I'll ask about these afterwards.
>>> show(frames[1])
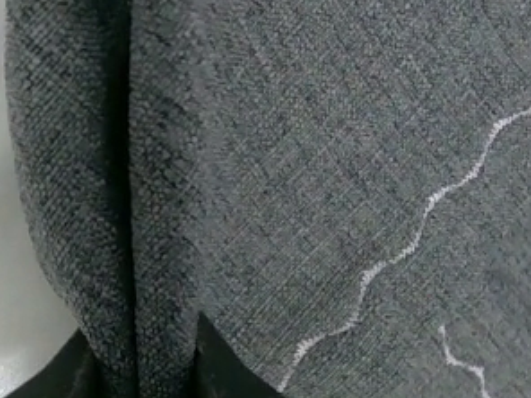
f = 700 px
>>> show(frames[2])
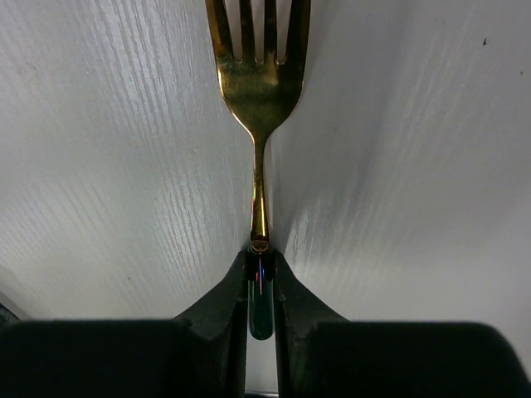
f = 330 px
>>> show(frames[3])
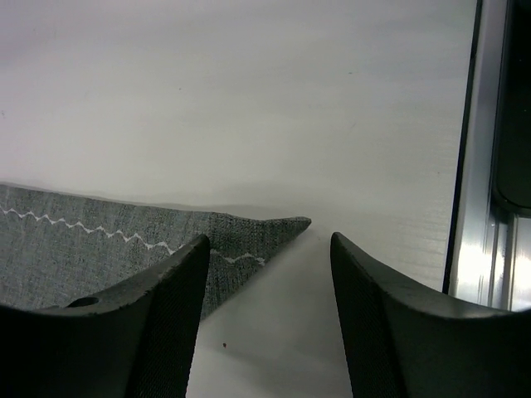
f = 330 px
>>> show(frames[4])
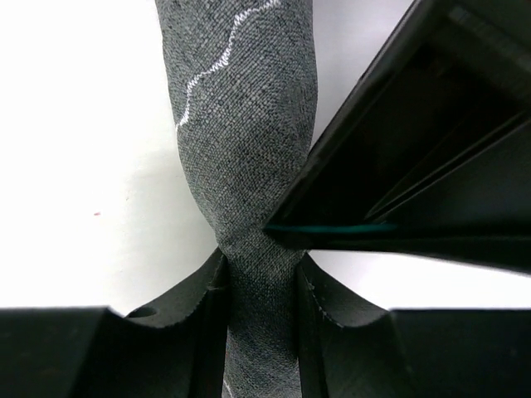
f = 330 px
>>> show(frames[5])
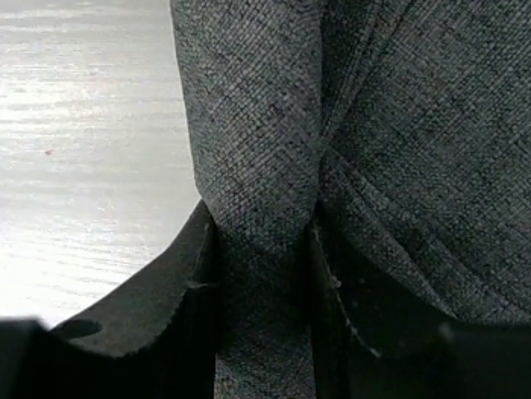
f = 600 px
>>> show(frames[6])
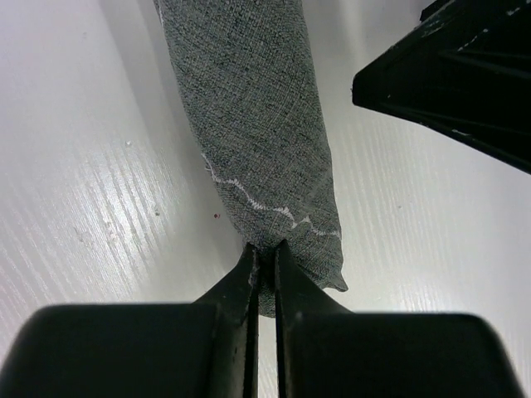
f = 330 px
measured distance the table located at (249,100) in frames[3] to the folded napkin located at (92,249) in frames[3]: 142 millimetres
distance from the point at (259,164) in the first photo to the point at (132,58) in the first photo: 40 millimetres
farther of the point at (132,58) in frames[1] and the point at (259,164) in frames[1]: The point at (259,164) in frames[1]
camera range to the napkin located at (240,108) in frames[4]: 98 millimetres
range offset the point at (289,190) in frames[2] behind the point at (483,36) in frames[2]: 43 millimetres
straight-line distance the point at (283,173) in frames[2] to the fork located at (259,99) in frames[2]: 29 millimetres
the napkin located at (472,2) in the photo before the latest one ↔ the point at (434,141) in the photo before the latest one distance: 32 millimetres
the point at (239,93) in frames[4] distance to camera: 98 millimetres
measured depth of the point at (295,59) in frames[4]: 102 millimetres
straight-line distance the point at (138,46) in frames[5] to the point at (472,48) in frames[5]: 88 millimetres
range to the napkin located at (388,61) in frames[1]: 155 millimetres
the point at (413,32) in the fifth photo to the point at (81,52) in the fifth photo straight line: 96 millimetres
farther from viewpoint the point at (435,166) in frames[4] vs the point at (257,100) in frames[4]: The point at (257,100) in frames[4]
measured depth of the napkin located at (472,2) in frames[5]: 122 millimetres
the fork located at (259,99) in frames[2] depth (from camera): 99 millimetres
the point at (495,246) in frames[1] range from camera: 186 millimetres
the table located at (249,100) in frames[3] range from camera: 199 millimetres
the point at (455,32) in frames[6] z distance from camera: 98 millimetres
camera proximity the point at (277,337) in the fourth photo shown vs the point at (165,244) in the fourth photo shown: The point at (277,337) in the fourth photo shown
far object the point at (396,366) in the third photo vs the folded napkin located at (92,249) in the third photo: The folded napkin located at (92,249) in the third photo
